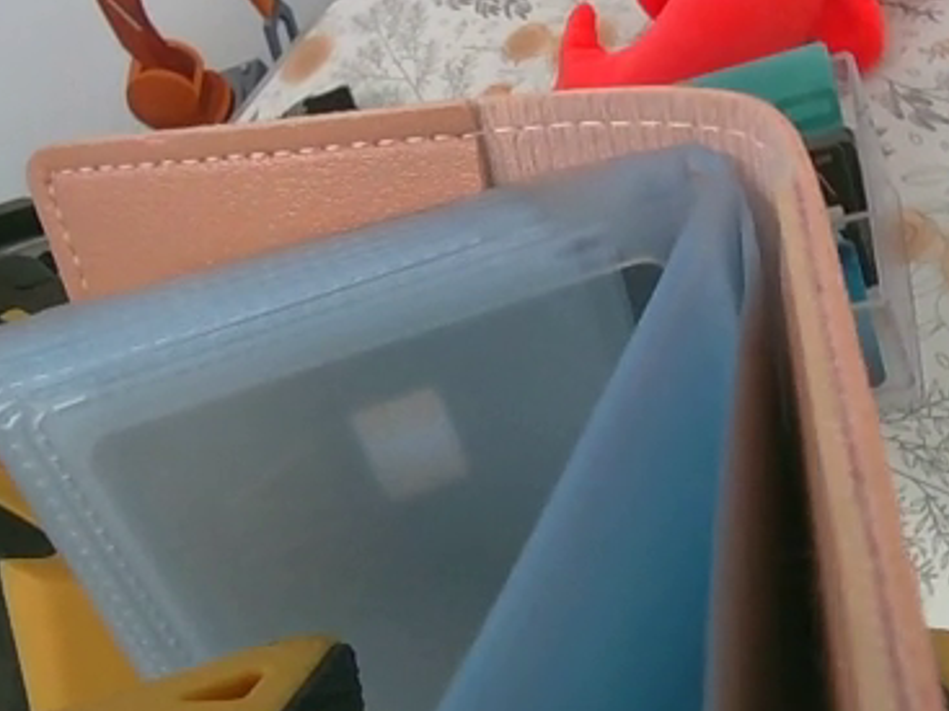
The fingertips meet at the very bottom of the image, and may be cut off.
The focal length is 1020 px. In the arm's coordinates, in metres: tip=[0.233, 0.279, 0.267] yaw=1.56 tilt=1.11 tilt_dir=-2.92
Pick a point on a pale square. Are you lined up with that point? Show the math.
Pale square: at (412, 440)
Where the gripper would land if lowered straight down: (619, 684)
Offset right in the image ≈ -0.013 m
Offset up in the image ≈ 0.021 m
Image right, in the arm's axes = (cos(yaw), sin(yaw)) = (cos(1.56), sin(1.56)) = (0.011, 1.000)
Image up, in the arm's axes = (-sin(yaw), cos(yaw)) = (-1.000, 0.011)
Move = offset right × image right + offset up × image up = -0.013 × (0.011, 1.000) + 0.021 × (-1.000, 0.011) = (-0.021, -0.013) m
Target = tip + move = (0.233, 0.279) + (-0.021, -0.013) = (0.212, 0.266) m
Distance to move = √((-0.021)² + (-0.013)²) = 0.025 m
Lined up (within 0.02 m)? 0.025 ≥ 0.02, so no
